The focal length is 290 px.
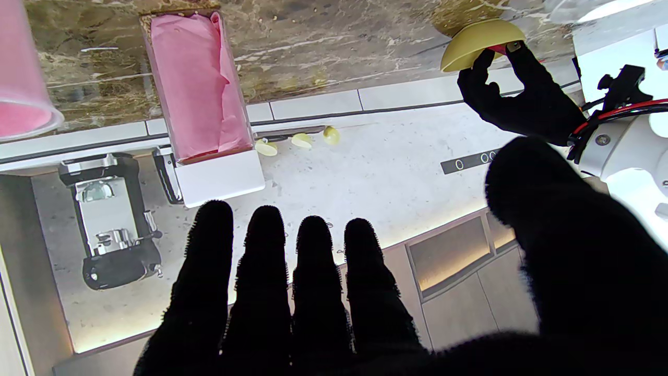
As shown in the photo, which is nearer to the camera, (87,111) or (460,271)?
(87,111)

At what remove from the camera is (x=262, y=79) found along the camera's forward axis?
1.246ft

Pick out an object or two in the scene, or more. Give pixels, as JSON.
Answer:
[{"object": "pink-lined clear box", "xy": [195, 86]}]

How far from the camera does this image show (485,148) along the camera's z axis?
0.847 metres

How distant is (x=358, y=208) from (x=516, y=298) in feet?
1.803

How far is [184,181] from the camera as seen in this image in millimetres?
201

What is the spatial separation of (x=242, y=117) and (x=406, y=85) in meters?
0.658

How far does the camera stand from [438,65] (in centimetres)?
50.6

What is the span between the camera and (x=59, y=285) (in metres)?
0.464

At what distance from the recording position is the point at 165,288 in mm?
509

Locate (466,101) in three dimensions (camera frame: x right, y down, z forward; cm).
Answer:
(20.7, -12.4, 41.3)

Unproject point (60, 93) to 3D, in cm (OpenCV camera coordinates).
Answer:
(-26.3, -9.4, 28.0)

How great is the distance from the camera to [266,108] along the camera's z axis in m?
0.591

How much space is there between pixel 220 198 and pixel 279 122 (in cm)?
42.6

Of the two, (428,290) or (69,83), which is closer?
(69,83)

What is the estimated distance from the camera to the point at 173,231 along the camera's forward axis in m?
0.522

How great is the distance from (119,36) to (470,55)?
0.399m

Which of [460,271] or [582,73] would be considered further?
[582,73]
